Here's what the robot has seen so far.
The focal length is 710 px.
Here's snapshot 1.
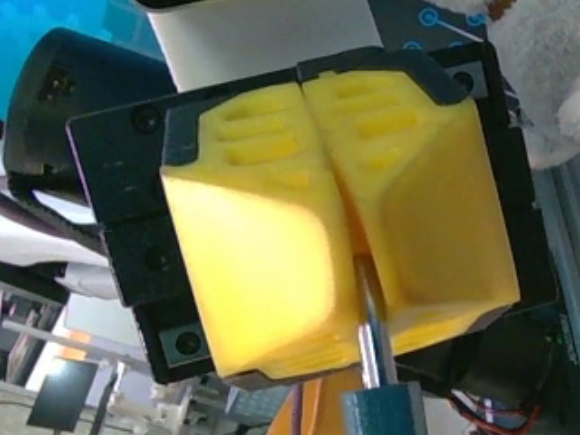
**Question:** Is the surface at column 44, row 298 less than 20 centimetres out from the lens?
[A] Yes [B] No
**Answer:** B

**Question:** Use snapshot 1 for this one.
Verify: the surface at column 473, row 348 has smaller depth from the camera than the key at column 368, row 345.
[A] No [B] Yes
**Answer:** A

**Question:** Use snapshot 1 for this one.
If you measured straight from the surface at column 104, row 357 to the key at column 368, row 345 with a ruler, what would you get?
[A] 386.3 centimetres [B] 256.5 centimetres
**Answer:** A

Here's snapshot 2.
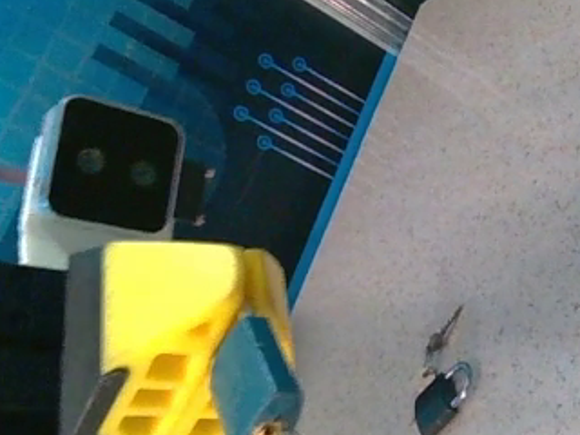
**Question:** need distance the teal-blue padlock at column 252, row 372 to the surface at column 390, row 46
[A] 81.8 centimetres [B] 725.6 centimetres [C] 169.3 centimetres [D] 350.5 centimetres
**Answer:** A

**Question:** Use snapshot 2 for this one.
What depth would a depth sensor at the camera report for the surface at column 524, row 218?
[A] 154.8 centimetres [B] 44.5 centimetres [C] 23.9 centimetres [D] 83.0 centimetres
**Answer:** B

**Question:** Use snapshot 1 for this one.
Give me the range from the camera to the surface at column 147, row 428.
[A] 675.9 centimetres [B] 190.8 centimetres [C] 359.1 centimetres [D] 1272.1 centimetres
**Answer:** C

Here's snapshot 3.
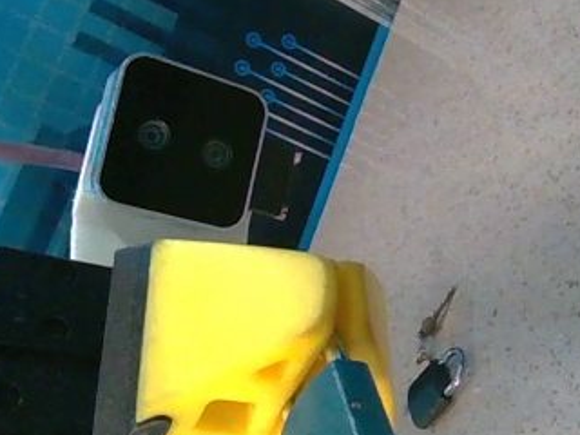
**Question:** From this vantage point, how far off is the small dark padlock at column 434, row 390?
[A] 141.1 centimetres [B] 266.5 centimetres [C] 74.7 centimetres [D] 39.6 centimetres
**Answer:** D

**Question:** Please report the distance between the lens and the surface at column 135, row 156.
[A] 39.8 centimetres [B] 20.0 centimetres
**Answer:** B

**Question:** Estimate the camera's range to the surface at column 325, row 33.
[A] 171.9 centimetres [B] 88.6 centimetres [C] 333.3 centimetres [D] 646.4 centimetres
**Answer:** B

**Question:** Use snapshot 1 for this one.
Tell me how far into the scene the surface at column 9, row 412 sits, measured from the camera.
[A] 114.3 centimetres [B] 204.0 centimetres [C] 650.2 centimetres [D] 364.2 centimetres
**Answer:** D

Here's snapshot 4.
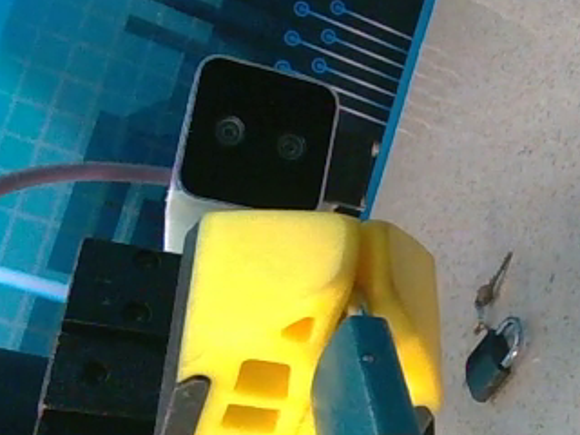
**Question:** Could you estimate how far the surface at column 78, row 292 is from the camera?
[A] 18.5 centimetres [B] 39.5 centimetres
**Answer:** A

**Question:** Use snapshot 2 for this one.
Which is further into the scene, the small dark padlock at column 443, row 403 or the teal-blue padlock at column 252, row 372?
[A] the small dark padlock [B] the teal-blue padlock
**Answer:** A

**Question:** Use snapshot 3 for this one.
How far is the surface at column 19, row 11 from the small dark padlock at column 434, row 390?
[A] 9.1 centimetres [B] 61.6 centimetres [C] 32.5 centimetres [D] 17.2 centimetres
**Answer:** B

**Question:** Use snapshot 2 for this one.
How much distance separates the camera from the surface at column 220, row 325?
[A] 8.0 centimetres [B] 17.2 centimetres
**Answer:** B

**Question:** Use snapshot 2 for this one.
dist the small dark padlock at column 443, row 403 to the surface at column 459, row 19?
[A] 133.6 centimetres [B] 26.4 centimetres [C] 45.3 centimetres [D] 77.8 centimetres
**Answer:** C

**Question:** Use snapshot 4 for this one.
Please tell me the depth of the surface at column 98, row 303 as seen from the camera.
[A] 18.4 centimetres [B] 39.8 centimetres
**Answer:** A

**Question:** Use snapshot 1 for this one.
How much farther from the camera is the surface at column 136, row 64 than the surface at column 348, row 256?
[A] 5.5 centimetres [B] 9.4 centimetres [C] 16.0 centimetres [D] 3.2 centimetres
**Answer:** C

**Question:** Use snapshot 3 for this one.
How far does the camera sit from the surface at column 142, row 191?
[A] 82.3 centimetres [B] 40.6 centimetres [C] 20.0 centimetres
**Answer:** C

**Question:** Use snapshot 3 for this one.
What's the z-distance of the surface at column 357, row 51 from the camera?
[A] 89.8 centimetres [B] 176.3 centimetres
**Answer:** A

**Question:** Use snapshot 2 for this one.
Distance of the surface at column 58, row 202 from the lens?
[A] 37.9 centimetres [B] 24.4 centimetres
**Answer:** B

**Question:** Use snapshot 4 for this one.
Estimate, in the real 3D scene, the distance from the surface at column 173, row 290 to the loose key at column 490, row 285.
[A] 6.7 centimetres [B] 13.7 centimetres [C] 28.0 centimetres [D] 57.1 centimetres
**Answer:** C

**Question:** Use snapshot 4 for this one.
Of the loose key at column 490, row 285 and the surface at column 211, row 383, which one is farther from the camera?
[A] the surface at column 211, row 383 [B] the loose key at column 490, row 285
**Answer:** B

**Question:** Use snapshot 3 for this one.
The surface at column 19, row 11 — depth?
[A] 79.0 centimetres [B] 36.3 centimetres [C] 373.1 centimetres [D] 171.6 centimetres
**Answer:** A

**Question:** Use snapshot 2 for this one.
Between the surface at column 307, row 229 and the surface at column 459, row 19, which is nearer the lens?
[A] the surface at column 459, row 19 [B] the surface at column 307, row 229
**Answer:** A

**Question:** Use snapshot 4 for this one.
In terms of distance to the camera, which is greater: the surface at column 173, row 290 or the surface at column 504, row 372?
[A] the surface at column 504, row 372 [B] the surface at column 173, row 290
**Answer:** A

